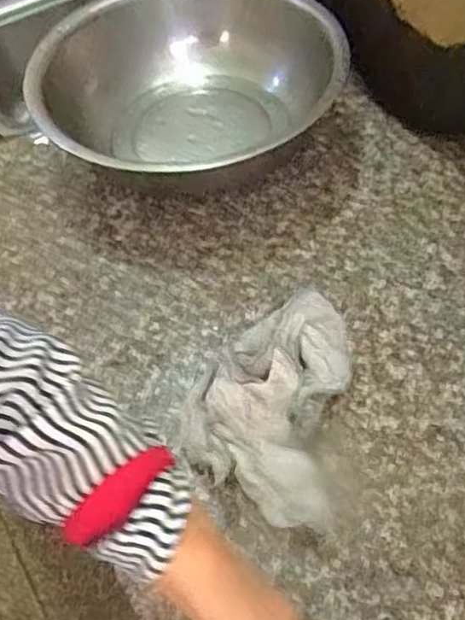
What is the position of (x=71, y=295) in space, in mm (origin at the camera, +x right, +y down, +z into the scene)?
(-167, -14, 669)

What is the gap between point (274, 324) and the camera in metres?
0.58

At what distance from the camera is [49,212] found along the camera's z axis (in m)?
0.75

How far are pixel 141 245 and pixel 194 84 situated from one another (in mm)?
269

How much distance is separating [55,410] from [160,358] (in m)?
0.29

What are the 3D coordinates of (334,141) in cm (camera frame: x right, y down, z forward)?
(12.8, -20.8, 78.6)

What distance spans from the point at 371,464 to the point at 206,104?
53.5 cm

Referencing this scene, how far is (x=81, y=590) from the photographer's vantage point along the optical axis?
1.26 meters

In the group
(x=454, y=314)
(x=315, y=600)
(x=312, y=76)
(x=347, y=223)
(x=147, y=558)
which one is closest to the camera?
(x=147, y=558)

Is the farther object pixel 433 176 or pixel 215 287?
pixel 433 176

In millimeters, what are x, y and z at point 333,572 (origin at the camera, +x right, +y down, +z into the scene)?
(78, 205, 473)

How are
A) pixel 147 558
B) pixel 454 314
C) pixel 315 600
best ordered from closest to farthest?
pixel 147 558
pixel 315 600
pixel 454 314

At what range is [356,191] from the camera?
72.1 cm

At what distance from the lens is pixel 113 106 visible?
79.3 cm

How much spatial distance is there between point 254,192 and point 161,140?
16.4 cm

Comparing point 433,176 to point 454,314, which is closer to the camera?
point 454,314

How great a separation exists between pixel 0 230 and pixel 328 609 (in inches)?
21.23

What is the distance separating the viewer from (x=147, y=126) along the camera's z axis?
84.0 centimetres

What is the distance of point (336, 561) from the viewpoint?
0.48m

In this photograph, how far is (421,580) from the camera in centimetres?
46.4

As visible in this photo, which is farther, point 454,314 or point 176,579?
point 454,314

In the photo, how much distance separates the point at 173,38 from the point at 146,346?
42.7cm

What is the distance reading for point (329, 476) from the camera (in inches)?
20.43
